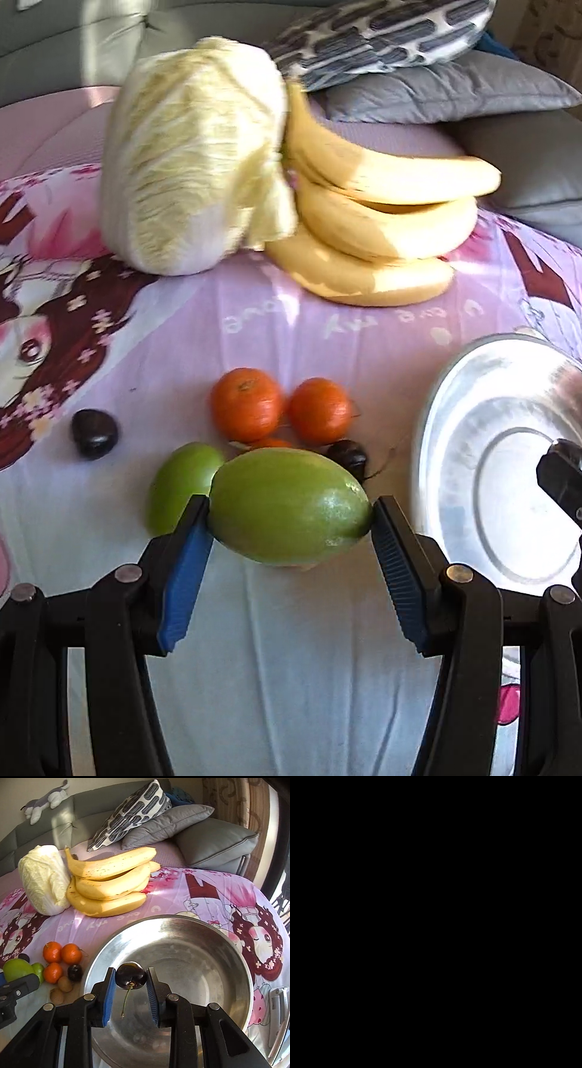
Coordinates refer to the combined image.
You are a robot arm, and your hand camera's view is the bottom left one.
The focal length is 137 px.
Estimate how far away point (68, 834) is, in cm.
79.4
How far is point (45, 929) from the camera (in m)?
0.28
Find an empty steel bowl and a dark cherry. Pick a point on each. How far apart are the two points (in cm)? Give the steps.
Empty steel bowl: at (216, 934), depth ≈ 18.0 cm
Dark cherry: at (131, 975), depth ≈ 11.1 cm
Gap across the image ≈ 13.7 cm
Depth gap = 18.0 − 11.1 = 6.9 cm
Total distance = √(gap across the image² + depth gap²) = √(13.7² + 6.9²) = 15.3 cm
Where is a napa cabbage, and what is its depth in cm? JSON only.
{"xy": [43, 880], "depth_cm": 20.3}
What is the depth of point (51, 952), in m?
0.20
